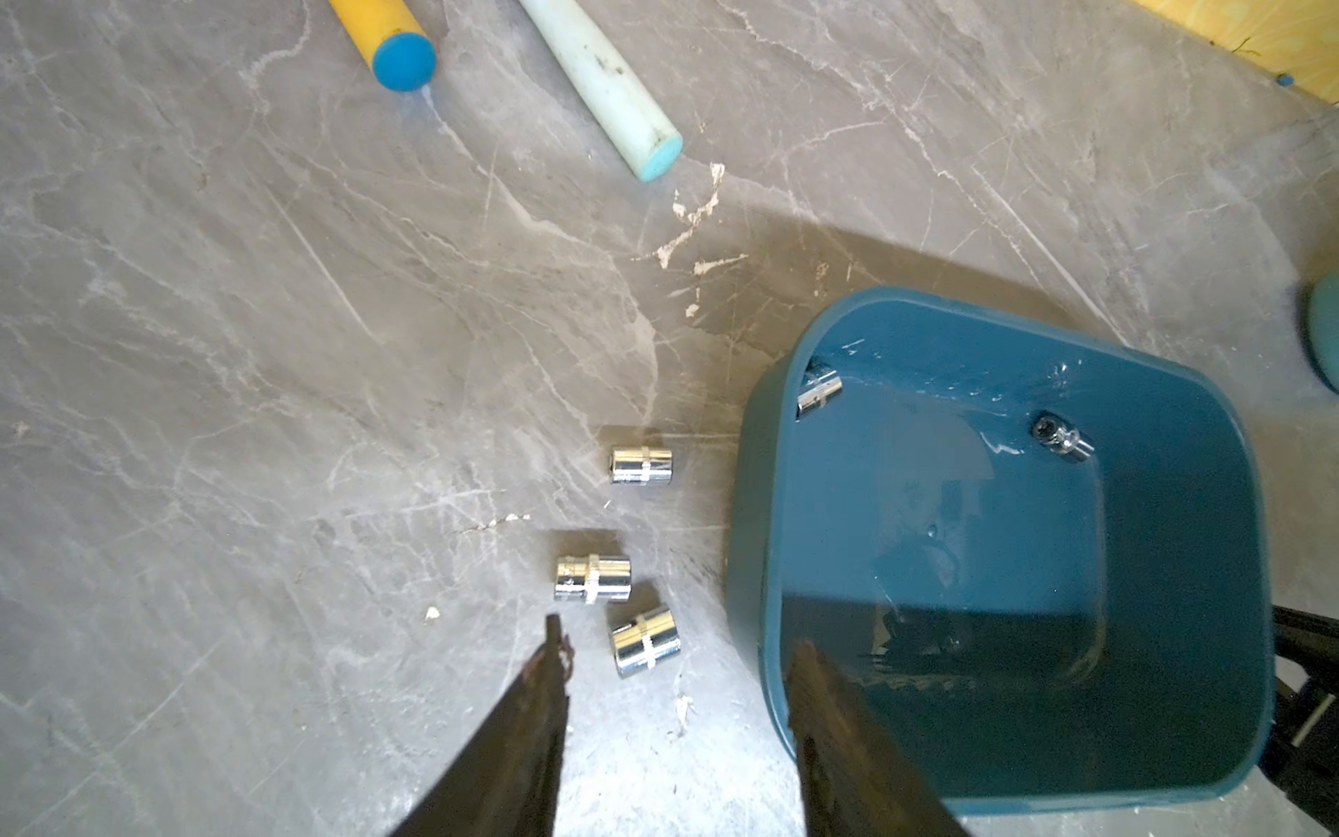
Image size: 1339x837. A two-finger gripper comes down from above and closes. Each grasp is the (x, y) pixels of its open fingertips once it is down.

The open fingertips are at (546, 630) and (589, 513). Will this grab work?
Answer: Yes

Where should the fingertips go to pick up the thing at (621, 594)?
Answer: [[536, 566], [644, 578]]

